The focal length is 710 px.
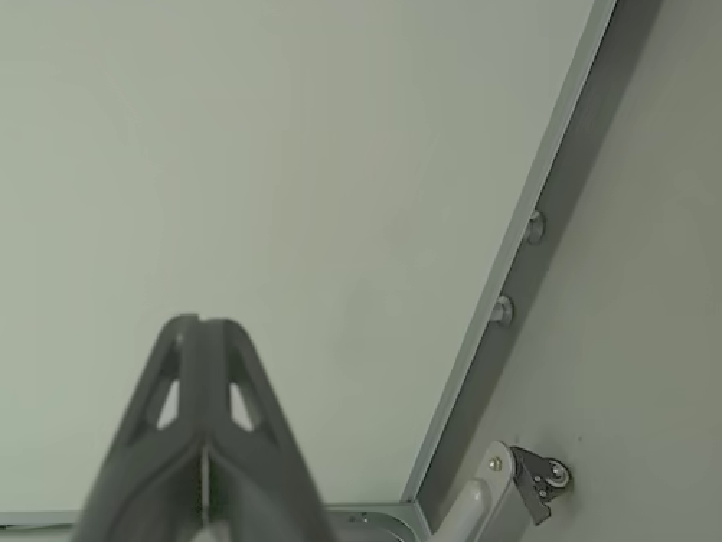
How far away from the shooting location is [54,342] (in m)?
0.665

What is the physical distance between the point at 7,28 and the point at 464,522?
66.0 centimetres

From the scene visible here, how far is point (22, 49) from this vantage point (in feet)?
1.687

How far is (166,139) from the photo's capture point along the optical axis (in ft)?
1.955

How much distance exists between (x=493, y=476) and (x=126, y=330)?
40.5 centimetres

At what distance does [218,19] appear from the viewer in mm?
557

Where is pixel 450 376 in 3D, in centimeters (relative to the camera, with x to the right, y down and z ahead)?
(9.8, 12.2, 85.8)

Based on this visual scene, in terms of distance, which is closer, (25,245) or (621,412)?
(25,245)

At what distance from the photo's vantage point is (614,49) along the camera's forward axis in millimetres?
748

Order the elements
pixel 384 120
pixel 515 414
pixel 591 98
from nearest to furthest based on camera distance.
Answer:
pixel 384 120, pixel 591 98, pixel 515 414

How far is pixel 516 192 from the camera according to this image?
28.93 inches

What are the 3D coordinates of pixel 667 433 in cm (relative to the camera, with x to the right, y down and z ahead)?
(25.1, 13.7, 67.0)

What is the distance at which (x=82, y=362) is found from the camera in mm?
690

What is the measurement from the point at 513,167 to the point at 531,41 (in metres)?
0.119

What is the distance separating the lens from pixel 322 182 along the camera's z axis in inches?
26.19

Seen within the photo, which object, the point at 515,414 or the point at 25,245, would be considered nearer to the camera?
the point at 25,245

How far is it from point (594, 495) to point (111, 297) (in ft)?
1.649

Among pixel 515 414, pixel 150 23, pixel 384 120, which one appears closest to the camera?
pixel 150 23

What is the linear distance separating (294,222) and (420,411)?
1.040ft

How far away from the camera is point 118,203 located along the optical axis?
0.612 m

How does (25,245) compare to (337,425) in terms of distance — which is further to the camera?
(337,425)

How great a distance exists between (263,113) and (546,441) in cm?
47.0

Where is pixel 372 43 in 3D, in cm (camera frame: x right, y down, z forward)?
(0.8, -18.8, 60.9)
